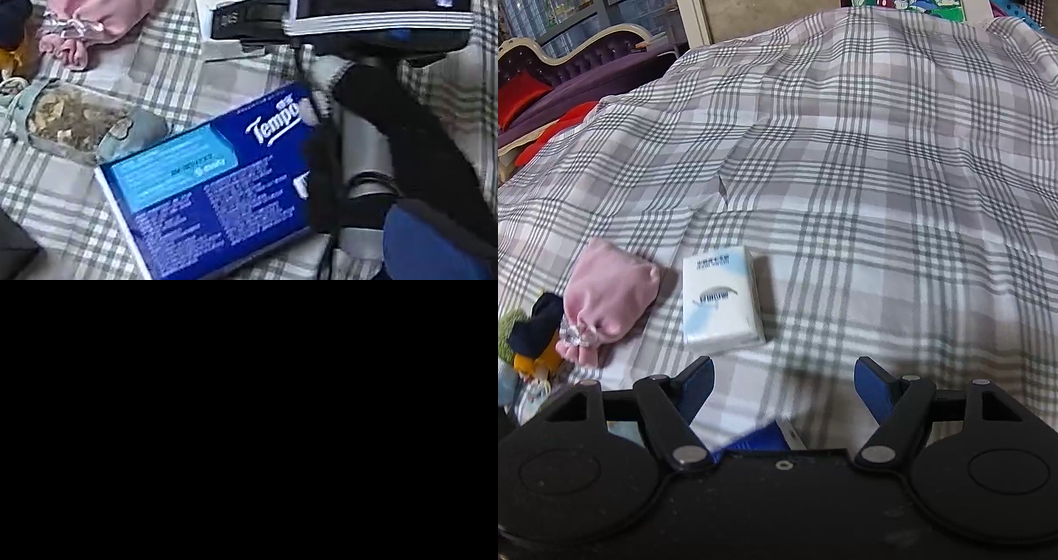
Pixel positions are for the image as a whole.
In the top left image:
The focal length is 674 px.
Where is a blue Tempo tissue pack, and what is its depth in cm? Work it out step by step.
Position in the image: (212, 193)
Edges: (198, 125), (256, 259)
Size in the image = √((256 - 198)² + (259 - 125)²) = 146 px
Physical size ≈ 9.5 cm
Depth = focal length × physical size / size in the image = 674 × 9.5 / 146 = 43.9 cm
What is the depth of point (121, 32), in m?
0.543
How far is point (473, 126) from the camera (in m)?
0.513
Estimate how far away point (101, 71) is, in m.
0.542
